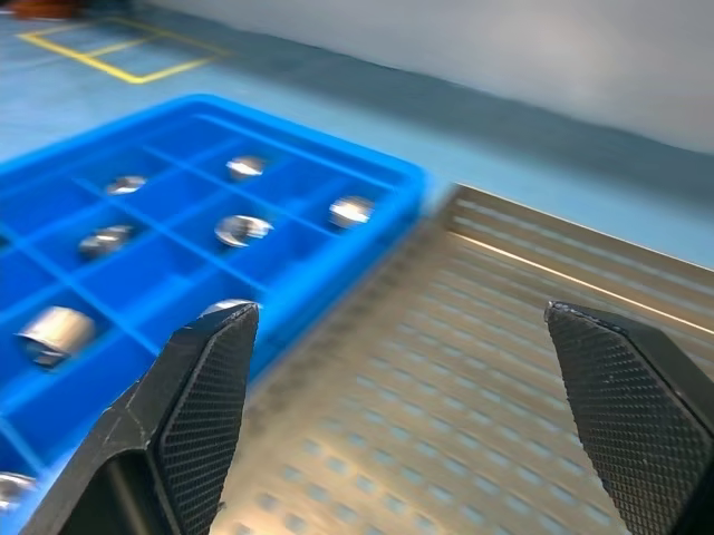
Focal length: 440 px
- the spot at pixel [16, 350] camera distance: 23.2 centimeters.
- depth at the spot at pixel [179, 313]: 24.3 centimeters.
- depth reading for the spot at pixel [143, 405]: 6.2 centimeters.
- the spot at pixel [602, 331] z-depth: 8.0 centimeters.
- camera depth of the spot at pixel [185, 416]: 6.5 centimeters.
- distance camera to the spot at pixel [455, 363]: 25.5 centimeters.
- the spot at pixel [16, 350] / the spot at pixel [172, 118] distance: 21.7 centimeters.
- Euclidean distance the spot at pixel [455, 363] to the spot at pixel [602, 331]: 18.0 centimeters.
